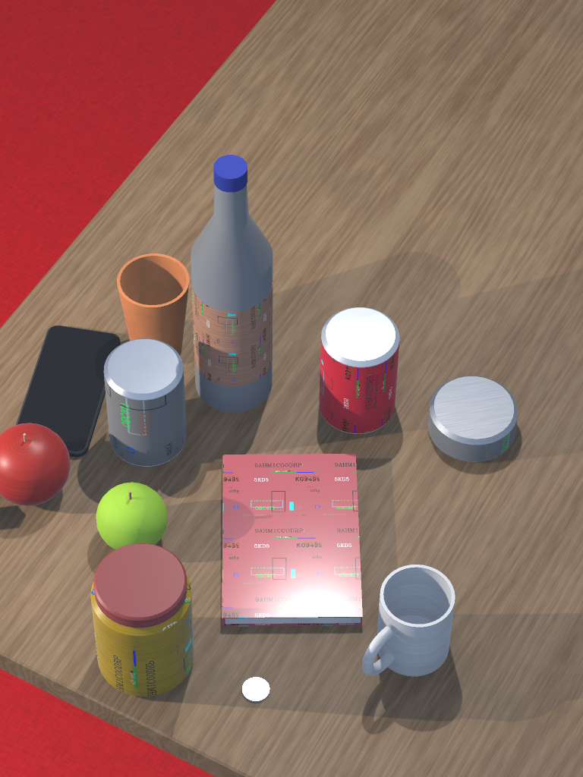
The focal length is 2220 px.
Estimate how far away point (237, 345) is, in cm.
209.2
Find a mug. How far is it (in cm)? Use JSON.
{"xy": [412, 622], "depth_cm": 201.4}
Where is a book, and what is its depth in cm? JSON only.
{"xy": [291, 540], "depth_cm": 205.7}
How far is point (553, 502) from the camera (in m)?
2.105
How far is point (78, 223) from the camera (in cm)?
322.7
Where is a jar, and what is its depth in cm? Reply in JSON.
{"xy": [143, 620], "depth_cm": 187.2}
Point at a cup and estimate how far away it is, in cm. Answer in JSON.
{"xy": [155, 298], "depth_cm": 219.8}
